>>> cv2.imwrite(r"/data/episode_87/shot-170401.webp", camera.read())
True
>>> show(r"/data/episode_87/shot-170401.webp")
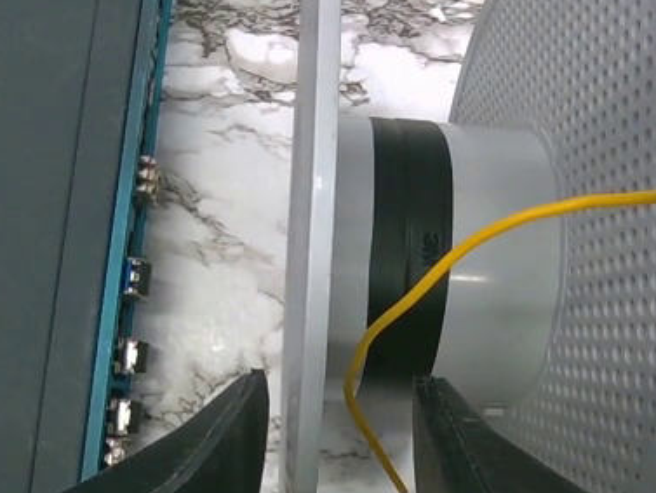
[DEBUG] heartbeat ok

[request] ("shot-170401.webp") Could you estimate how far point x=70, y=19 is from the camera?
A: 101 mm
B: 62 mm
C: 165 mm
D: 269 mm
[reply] D: 269 mm
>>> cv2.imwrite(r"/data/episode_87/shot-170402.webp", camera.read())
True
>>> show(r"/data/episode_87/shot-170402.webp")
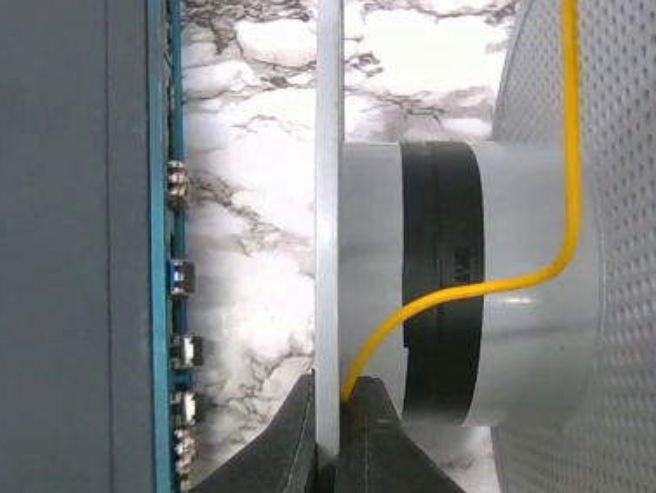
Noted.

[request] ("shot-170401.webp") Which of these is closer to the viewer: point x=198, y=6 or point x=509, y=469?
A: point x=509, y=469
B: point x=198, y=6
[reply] A: point x=509, y=469
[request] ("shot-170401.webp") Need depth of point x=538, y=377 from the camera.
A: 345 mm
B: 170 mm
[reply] B: 170 mm
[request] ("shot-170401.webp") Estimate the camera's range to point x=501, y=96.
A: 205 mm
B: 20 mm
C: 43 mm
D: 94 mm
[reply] A: 205 mm
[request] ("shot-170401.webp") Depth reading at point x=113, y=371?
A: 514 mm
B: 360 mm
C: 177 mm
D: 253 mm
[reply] D: 253 mm
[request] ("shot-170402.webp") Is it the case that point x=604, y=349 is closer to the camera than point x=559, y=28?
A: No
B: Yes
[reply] B: Yes
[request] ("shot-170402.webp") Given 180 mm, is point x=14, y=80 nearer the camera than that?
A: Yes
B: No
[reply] B: No
